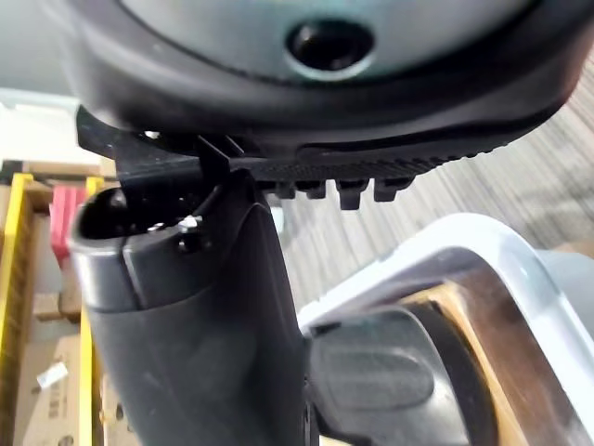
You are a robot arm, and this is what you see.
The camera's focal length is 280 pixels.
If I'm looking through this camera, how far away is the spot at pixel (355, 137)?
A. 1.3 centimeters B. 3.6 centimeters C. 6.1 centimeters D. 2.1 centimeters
C
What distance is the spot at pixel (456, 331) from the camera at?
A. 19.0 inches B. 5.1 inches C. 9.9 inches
C
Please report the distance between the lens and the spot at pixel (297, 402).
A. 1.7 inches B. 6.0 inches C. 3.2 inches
C
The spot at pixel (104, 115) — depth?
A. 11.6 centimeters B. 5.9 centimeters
B
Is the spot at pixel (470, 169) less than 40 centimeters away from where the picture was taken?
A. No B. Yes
A
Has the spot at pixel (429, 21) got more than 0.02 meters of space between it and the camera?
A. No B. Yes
B
